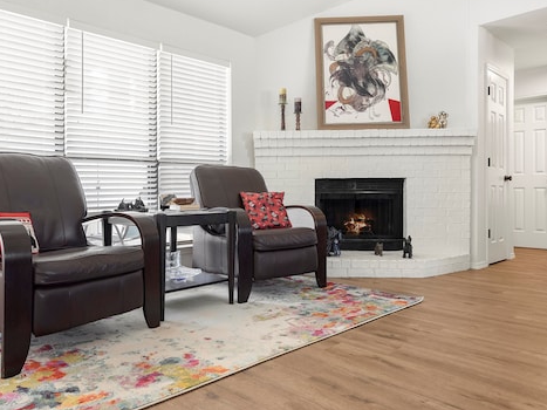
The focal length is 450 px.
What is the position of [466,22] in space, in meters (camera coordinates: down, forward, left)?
(-1.85, 4.67, -1.95)

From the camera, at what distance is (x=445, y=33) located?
15.5 ft

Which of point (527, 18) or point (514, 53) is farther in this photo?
point (514, 53)

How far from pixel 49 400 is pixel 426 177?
406cm

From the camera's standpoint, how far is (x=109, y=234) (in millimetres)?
2853

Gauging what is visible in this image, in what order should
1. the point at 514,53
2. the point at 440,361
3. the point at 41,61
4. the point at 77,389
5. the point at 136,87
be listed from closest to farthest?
the point at 77,389 → the point at 440,361 → the point at 41,61 → the point at 136,87 → the point at 514,53

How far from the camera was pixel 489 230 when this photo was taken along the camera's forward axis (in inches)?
200

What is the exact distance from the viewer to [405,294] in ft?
11.6

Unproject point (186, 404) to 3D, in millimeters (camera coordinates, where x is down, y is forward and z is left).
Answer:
(750, 1678, 328)

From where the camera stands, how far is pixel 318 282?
3.68 metres

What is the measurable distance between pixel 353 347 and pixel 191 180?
1948 millimetres

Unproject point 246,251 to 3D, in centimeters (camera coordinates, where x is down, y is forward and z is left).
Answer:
(32, 314, 19)

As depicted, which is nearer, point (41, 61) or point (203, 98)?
point (41, 61)

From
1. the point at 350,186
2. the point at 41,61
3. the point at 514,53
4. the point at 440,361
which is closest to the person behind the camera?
the point at 440,361

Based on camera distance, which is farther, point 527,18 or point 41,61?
point 527,18

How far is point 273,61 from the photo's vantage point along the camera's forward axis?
516cm

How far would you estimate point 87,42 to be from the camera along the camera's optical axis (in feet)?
12.0

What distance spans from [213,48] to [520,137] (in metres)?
4.60

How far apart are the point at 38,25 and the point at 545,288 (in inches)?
181

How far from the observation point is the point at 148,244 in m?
2.48

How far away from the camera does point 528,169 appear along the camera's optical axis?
6568mm

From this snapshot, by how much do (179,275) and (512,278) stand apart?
121 inches

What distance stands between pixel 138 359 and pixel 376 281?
8.17 ft
